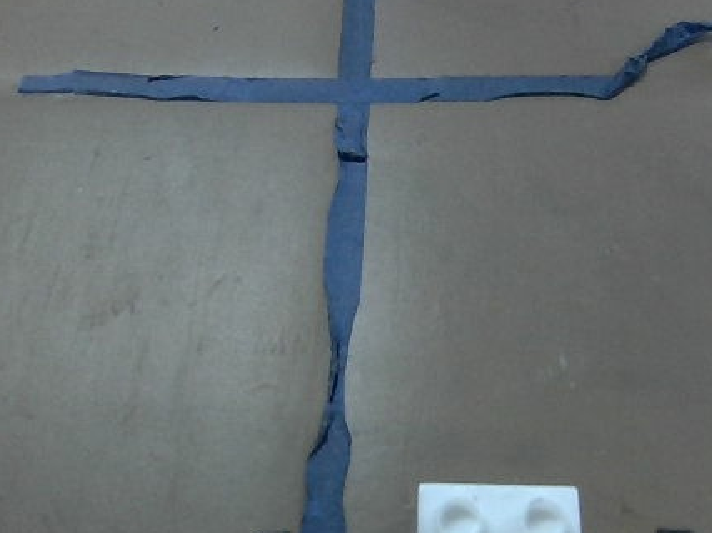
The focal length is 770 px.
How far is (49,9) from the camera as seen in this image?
0.266 meters

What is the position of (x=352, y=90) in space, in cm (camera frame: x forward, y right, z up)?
(23.6, -0.1, 5.3)

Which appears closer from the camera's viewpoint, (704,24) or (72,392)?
(72,392)

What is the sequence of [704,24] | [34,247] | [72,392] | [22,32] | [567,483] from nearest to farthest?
1. [567,483]
2. [72,392]
3. [34,247]
4. [704,24]
5. [22,32]

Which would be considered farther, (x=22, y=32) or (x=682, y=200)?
(x=22, y=32)

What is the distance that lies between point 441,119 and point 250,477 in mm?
116

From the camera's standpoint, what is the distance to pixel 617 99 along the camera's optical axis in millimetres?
226

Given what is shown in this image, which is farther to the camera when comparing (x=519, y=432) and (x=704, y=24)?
(x=704, y=24)

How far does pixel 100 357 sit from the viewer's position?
19.6 centimetres

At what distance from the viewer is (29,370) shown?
0.643ft

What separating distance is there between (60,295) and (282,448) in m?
0.074

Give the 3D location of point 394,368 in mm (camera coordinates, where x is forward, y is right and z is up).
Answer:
(187, 9, -25)

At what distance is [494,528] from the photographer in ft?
0.476

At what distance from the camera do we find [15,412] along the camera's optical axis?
0.190 m

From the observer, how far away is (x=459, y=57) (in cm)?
24.0

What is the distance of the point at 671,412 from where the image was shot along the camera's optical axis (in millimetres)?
175

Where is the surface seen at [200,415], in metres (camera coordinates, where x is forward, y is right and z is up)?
(0.186, -0.037, -0.035)

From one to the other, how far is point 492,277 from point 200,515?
0.091 metres

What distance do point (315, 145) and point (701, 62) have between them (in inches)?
4.77

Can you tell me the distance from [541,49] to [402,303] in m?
0.100

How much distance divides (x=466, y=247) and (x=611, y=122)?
61 mm

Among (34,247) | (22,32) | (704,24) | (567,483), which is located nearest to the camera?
(567,483)

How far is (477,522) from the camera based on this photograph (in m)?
0.144
